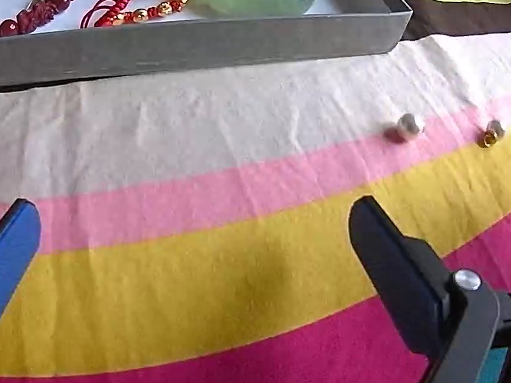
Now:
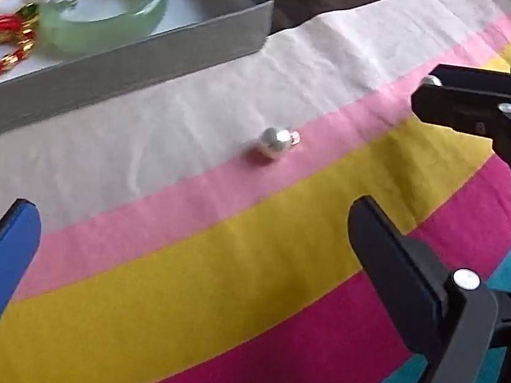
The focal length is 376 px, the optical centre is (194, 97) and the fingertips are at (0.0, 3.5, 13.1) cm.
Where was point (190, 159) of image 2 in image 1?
[342, 128]
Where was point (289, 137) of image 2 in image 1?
[421, 125]
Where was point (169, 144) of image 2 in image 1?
[323, 112]
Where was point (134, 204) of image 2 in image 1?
[296, 157]
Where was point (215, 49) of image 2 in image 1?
[358, 41]
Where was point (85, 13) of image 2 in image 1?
out of view
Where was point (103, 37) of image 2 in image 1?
[261, 7]
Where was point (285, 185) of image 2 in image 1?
[414, 163]
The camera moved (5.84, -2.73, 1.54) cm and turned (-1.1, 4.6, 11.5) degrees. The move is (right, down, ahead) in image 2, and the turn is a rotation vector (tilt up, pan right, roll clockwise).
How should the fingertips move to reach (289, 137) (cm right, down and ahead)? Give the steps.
Same point in image 1: (421, 125)
Lens distortion: too large to triangulate
Depth by eye ~ 15.0 cm
Right of the camera = (x - centre x) * depth / focal length = (289 - 194) * 15.0 / 376 = 3.8 cm
Down from the camera = (y - centre y) * depth / focal length = (137 - 97) * 15.0 / 376 = 1.6 cm
Offset = (right, down, depth) - fingertips = (3.8, 1.6, 15.0) - (0.0, 3.5, 13.1) = (3.8, -1.9, 1.9) cm
Between the fingers? no
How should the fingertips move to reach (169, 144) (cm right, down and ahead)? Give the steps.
Same point in image 1: (323, 112)
Lens distortion: small
With the camera's turn undone = (323, 112) rotated by (1.1, -4.6, -11.5) degrees = (290, 82)
Parallax in x = 290 - 169 = 121 px
Pixels from centre = 290 - 194 = 96 px
Depth = (focal length * move right - pixels from centre * move ahead) / parallax = (376 * 5.84 - 96 * 1.54) / 121 = (2195.84 - 147.84) / 121 = 2048 / 121 = 16.9 cm
Right of the camera = (x - centre x) * depth / focal length = (169 - 194) * 16.9 / 376 = -1.1 cm
Down from the camera = (y - centre y) * depth / focal length = (144 - 97) * 16.9 / 376 = 2.1 cm
Offset = (right, down, depth) - fingertips = (-1.1, 2.1, 16.9) - (0.0, 3.5, 13.1) = (-1.1, -1.4, 3.8) cm
Between the fingers? no
